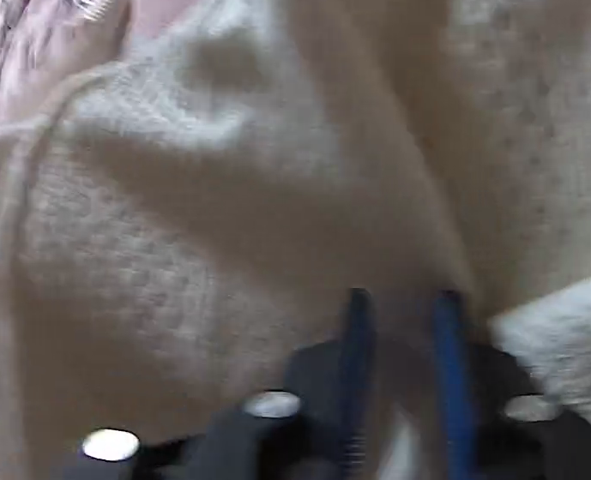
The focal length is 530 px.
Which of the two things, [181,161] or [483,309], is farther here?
[181,161]

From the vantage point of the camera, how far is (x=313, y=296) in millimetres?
120

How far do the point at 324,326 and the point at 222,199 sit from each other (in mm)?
38

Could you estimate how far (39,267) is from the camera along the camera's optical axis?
0.454ft

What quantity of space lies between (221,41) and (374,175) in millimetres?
54

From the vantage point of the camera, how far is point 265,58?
0.12 meters

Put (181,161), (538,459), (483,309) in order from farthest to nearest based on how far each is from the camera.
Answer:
1. (181,161)
2. (483,309)
3. (538,459)

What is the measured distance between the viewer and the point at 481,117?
108 mm

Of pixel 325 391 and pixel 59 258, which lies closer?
pixel 325 391

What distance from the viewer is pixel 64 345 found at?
13.7cm

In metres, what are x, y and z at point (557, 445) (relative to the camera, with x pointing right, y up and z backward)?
(0.036, -0.031, -0.066)

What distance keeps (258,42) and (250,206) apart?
1.53 inches

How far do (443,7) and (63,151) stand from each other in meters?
0.11

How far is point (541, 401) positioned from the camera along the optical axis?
7.6 cm

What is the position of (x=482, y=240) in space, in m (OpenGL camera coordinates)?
(0.039, 0.000, -0.108)

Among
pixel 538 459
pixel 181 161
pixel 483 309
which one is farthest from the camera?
pixel 181 161

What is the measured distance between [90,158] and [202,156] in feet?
0.12

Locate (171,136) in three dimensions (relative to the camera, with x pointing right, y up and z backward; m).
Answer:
(-0.031, 0.025, -0.130)

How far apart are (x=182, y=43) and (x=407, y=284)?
0.291 feet

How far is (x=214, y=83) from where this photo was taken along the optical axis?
0.13 metres

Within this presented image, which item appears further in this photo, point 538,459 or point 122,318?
point 122,318

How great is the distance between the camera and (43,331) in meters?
0.14

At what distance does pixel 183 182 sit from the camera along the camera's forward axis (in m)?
0.13
